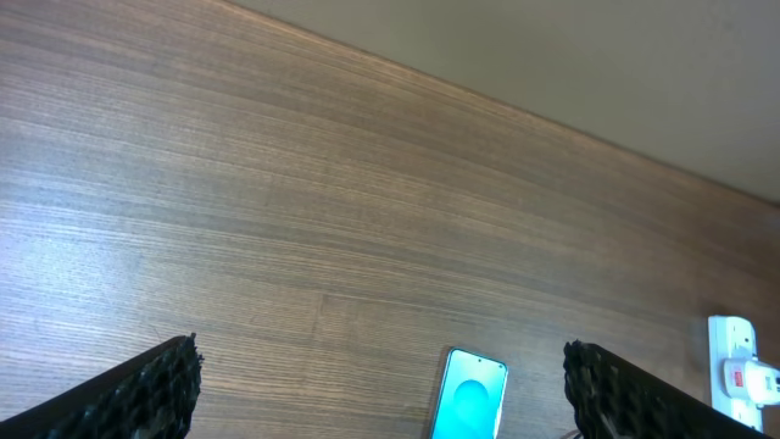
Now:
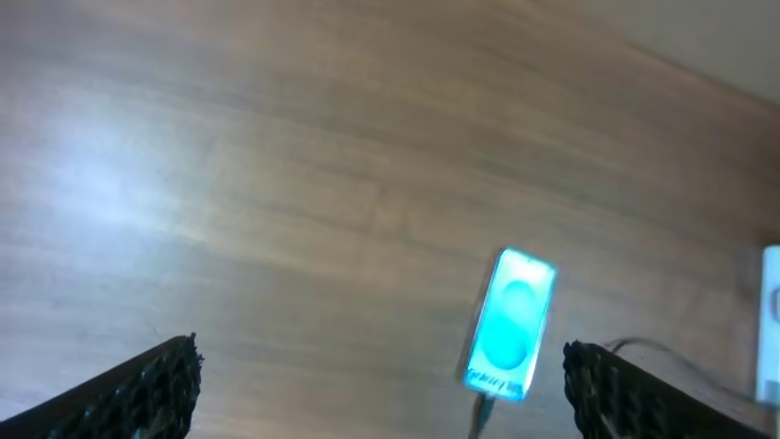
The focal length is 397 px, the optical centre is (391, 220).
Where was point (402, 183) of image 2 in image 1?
[348, 287]
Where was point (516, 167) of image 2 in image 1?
[463, 260]
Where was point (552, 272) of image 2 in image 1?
[504, 369]
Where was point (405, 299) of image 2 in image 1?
[353, 411]
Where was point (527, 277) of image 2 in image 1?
[478, 376]
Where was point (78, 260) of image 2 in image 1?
out of view
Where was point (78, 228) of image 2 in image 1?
out of view
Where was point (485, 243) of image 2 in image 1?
[434, 342]
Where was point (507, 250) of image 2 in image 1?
[457, 350]
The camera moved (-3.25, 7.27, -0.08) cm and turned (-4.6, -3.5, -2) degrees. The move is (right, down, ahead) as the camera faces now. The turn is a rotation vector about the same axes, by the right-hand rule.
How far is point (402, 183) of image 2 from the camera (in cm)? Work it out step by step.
In image 1: (348, 287)
Lens distortion: small
With the camera's turn undone = (348, 287) rotated by (4.6, 3.5, 2) degrees = (371, 253)
Parallax in y = 253 - 183 = 70 px
Pixels from centre = 253 - 220 = 33 px
Depth = (focal length * move down - pixels from centre * move ahead) / parallax = (397 * 7.27 - 33 * (-0.08)) / 70 = (2886.19 - (-2.64)) / 70 = 2888.83 / 70 = 41.3 cm
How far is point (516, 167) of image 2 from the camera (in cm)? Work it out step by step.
In image 1: (463, 260)
Lens distortion: small
With the camera's turn undone = (463, 260) rotated by (4.6, 3.5, 2) degrees = (487, 231)
Parallax in y = 231 - 167 = 64 px
Pixels from centre = 231 - 220 = 11 px
Depth = (focal length * move down - pixels from centre * move ahead) / parallax = (397 * 7.27 - 11 * (-0.08)) / 64 = (2886.19 - (-0.88)) / 64 = 2887.07 / 64 = 45.1 cm
